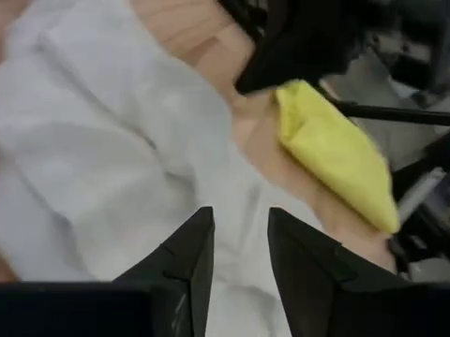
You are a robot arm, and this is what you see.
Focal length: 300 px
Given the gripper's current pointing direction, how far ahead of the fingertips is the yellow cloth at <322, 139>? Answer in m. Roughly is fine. Still 0.36 metres.
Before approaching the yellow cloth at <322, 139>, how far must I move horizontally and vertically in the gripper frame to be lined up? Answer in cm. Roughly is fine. Go 15 centimetres right and 6 centimetres down.
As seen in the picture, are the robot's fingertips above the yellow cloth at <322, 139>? No.
